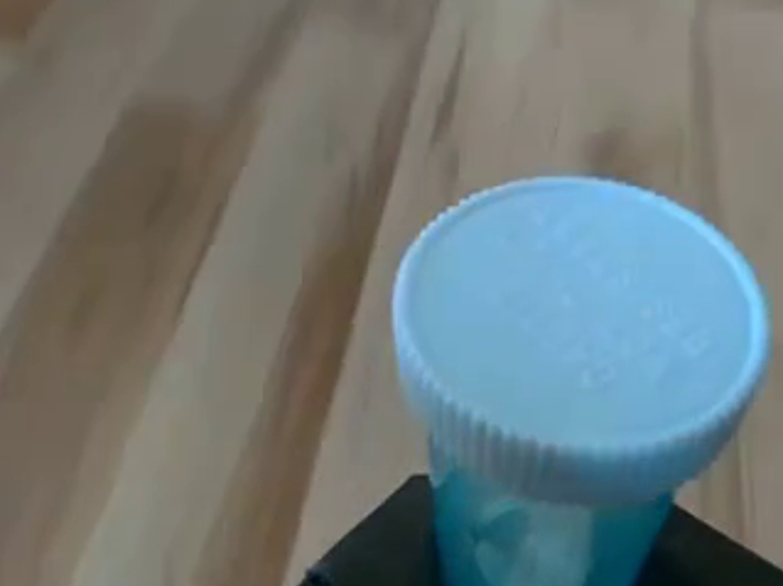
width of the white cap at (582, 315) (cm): 2.8
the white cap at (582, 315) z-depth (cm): 6.1
